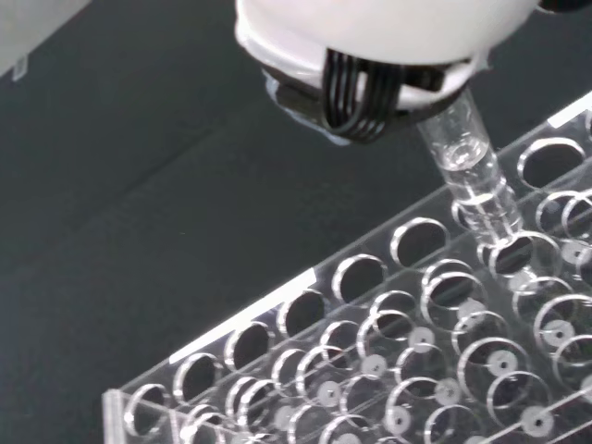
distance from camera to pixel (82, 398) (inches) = 13.0
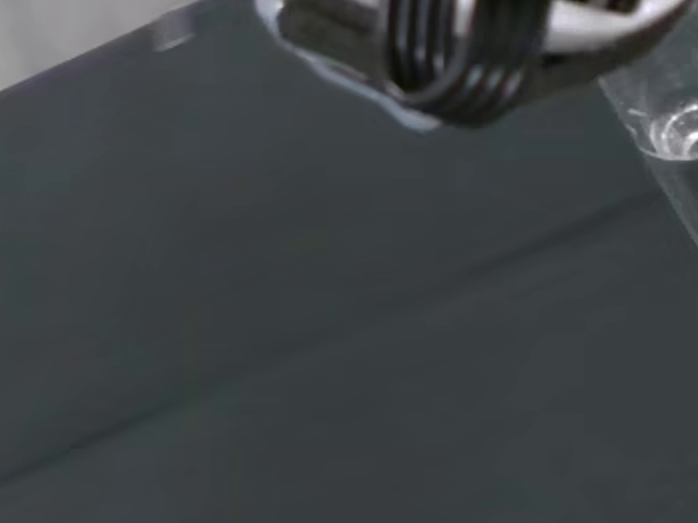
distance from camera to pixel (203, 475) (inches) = 19.4
